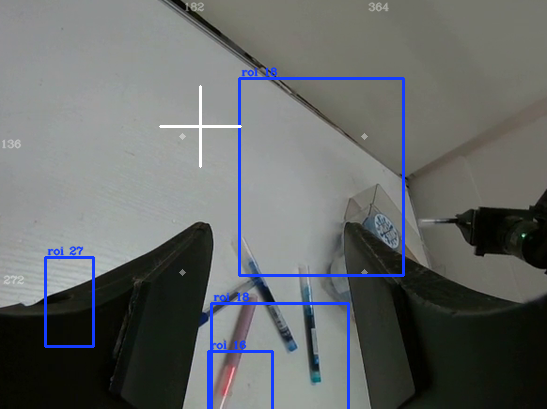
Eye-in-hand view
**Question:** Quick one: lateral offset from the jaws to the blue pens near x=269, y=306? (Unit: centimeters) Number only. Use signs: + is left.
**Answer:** 1.7

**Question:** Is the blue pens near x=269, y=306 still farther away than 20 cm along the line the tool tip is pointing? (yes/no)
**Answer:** No

